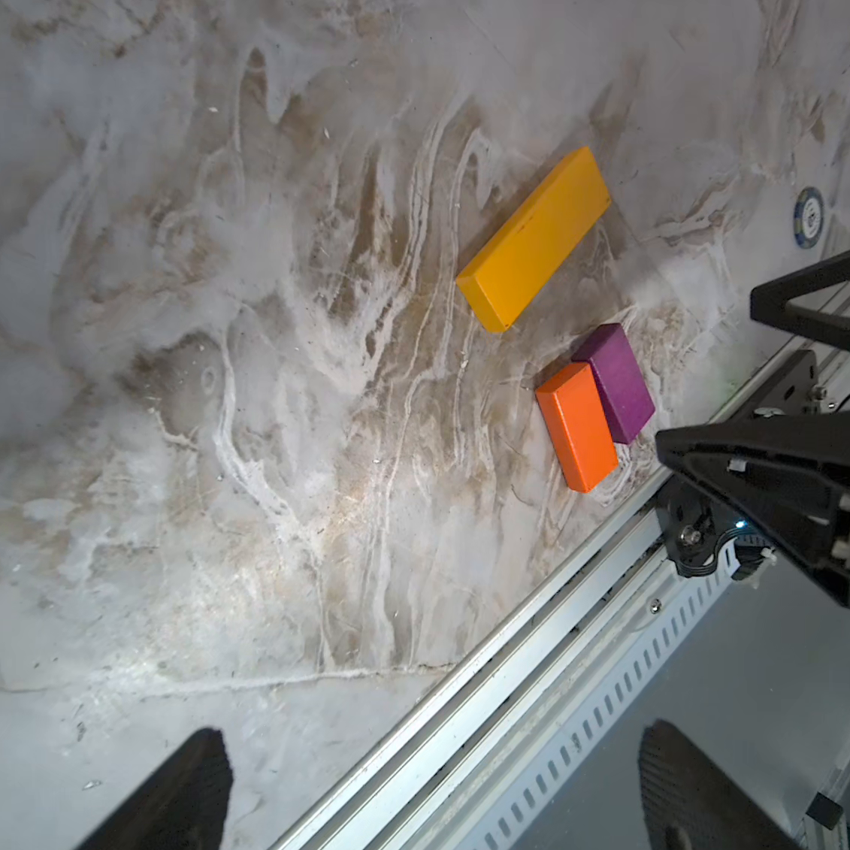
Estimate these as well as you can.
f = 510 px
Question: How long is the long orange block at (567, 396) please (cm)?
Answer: 6.3

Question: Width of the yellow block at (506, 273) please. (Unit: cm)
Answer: 3.3

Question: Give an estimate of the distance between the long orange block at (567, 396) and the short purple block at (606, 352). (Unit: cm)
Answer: 3.5

